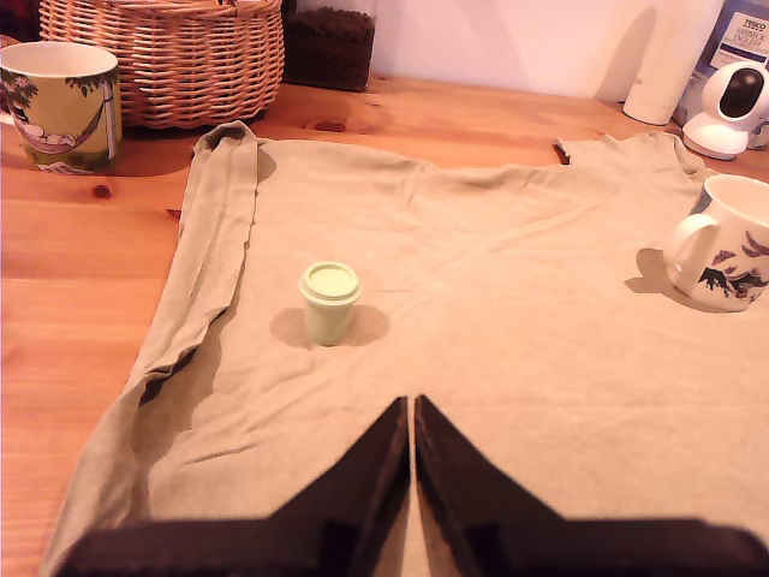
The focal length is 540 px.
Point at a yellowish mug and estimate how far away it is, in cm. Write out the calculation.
Pixel: (61, 102)
Edge pixels: (61, 42), (61, 172)
Apparent size = 172 - 42 = 130 px
True size ≈ 10.0 cm
Depth = focal length × true size / apparent size = 540 × 10.0 / 130 = 41.5 cm
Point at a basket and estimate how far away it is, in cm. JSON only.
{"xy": [170, 61], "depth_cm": 45.8}
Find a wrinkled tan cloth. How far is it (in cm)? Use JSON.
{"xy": [505, 361], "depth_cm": 33.5}
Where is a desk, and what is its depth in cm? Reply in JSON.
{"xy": [73, 397], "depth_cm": 27.1}
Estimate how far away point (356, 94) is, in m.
0.686
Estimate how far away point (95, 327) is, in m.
0.311
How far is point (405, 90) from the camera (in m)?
0.732
